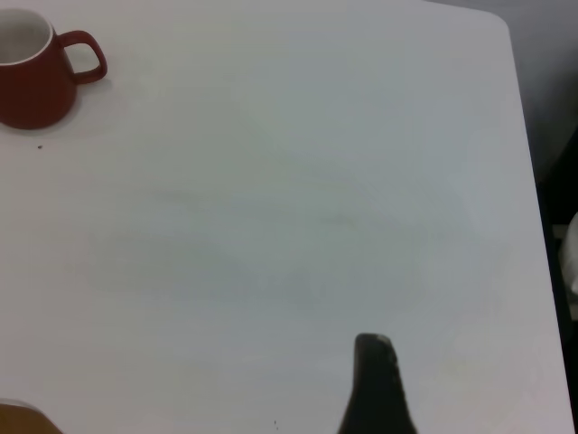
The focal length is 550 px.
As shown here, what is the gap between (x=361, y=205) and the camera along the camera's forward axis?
0.54 m

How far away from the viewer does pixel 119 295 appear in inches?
18.59

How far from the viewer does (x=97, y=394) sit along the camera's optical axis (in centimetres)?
43.1

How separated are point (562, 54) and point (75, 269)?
697 mm

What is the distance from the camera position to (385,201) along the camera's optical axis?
0.55 meters

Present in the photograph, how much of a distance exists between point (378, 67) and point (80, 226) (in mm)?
371

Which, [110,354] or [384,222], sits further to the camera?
[384,222]

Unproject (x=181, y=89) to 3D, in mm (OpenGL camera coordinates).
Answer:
(-111, 141, -592)

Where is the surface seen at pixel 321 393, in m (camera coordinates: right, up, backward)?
(0.031, -0.140, -0.447)

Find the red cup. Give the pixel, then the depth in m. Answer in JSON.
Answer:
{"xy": [35, 80], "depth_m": 0.492}

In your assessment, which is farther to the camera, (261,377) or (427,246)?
(427,246)

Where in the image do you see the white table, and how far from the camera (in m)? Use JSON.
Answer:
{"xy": [289, 217], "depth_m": 0.527}

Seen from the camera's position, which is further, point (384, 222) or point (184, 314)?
point (384, 222)

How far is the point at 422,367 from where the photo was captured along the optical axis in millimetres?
466

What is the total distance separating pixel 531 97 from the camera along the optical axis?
33.24 inches

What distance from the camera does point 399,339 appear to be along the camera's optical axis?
47.6 cm

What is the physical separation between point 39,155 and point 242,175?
0.642 ft

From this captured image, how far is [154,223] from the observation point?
20.04 inches

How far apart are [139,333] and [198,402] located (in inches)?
2.99
